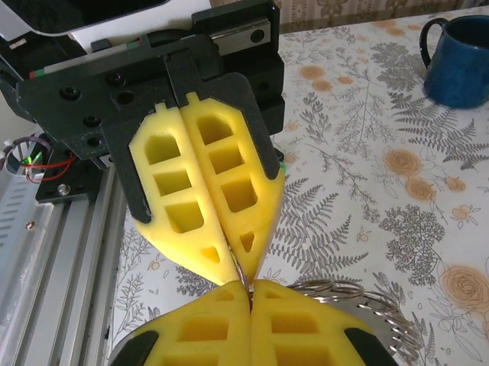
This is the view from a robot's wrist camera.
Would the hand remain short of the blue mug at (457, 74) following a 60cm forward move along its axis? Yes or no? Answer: no
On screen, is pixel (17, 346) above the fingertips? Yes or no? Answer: No.
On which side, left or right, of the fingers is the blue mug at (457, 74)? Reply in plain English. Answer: To bring the tool in line with the blue mug at (457, 74), nudge it right.
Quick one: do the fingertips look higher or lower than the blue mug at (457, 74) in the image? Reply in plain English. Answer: The fingertips are lower in the image.
